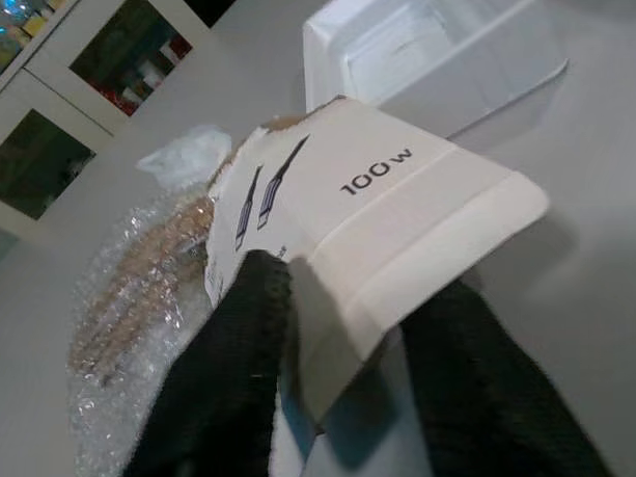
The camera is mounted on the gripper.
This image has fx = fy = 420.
What's nearer the camera in this picture, the point at (81, 431) or the point at (416, 150)?
point at (416, 150)
What's nearer the camera in this picture, the point at (409, 130) or the point at (281, 179)?
point at (409, 130)
What's nearer the camera in this picture, the point at (478, 347) or the point at (388, 210)?
point at (478, 347)
What distance separates the point at (332, 149) from the camera (centimetres)? Digits only.
13.0
What's the spatial distance between the point at (81, 431) and the point at (332, 149) (centimetres)? Digits only.
17.1
